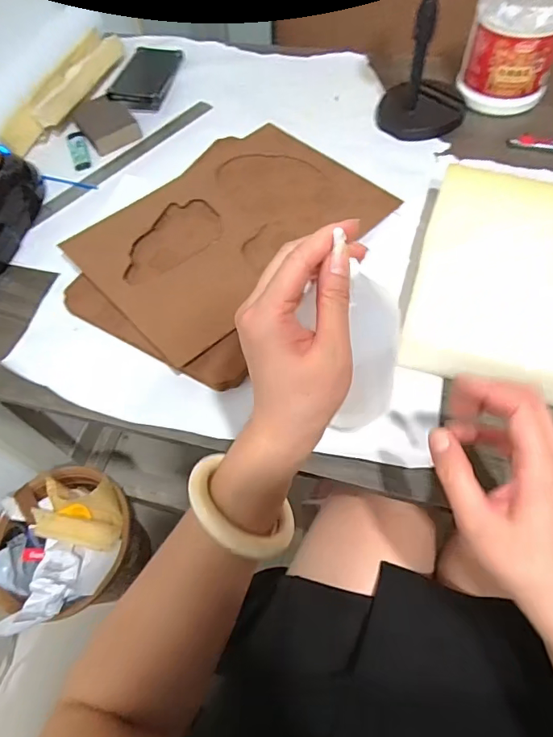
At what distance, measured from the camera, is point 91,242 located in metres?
0.550

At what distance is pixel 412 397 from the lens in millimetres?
451

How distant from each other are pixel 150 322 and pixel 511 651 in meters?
0.446

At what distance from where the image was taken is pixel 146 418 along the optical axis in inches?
17.66

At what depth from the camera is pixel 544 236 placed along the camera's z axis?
49.3 centimetres

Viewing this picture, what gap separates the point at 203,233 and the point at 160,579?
1.280 ft

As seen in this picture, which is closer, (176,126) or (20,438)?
(176,126)

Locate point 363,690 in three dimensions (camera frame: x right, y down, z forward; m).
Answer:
(0.073, 0.271, 0.395)

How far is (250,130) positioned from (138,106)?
0.186 meters

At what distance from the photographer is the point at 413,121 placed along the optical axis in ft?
2.152

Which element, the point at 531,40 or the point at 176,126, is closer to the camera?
the point at 531,40

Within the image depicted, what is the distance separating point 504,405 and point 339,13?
0.918 meters

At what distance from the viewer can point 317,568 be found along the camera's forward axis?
0.467 meters

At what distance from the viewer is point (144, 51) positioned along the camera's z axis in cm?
78.1

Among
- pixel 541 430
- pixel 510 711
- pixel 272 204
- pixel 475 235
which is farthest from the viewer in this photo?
pixel 272 204

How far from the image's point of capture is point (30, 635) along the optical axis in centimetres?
103.2

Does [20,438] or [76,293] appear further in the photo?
[20,438]

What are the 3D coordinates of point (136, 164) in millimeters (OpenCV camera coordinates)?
(-193, -280, 648)

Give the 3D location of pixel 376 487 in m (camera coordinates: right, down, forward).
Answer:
(0.086, 0.102, 0.405)

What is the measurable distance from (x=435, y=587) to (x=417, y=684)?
0.256 ft

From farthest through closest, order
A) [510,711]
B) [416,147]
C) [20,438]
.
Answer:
1. [20,438]
2. [416,147]
3. [510,711]

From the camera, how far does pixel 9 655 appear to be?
3.221 ft

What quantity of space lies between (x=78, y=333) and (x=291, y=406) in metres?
0.332
